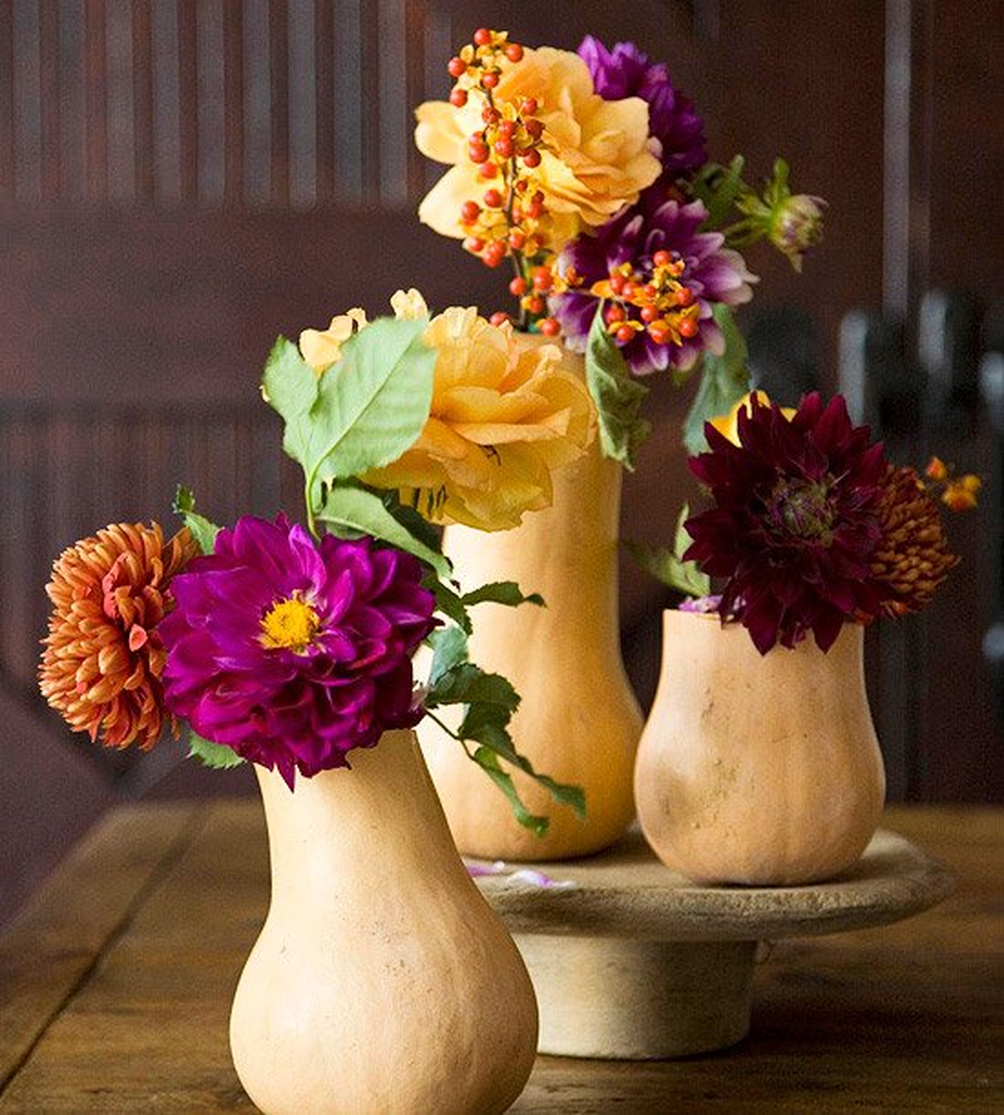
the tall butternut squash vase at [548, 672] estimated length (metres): 0.230
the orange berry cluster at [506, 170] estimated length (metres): 0.132
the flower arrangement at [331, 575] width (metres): 0.201
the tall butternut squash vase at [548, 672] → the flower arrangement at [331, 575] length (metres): 0.250
